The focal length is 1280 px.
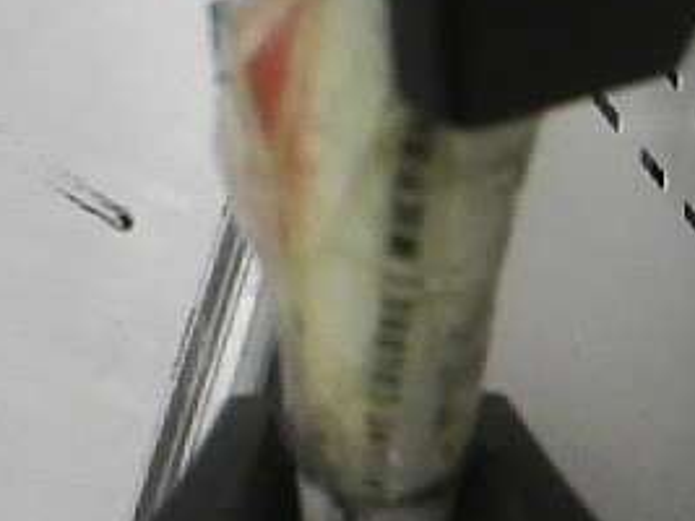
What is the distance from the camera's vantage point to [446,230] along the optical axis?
82 millimetres

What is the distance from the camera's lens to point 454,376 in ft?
0.308

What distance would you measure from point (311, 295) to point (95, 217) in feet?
0.440

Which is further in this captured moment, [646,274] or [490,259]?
[646,274]

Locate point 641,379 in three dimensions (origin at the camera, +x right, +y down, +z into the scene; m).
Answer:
(0.096, 0.038, 0.426)

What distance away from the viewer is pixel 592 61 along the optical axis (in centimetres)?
7.1

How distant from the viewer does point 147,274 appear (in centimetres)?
22.7

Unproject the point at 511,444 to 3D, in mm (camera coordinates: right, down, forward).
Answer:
(13, 14, 103)

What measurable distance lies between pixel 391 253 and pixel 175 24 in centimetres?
15.8

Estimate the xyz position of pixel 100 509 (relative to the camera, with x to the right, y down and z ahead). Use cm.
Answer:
(-4.1, 4.1, 21.9)

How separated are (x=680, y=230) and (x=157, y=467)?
277 mm

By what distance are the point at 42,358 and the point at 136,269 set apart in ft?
0.080

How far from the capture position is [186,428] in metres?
0.235

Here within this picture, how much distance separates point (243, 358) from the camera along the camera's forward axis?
24.5 centimetres

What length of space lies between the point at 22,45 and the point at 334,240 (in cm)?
13.3

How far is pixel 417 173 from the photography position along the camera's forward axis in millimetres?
79

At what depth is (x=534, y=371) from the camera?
362 mm

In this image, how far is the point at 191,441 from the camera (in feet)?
0.772

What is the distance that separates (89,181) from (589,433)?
219mm

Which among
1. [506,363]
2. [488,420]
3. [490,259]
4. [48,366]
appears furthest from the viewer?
[506,363]

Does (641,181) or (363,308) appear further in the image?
(641,181)

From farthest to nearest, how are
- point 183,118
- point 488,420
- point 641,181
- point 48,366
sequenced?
1. point 641,181
2. point 183,118
3. point 48,366
4. point 488,420

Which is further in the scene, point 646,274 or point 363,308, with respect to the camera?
point 646,274
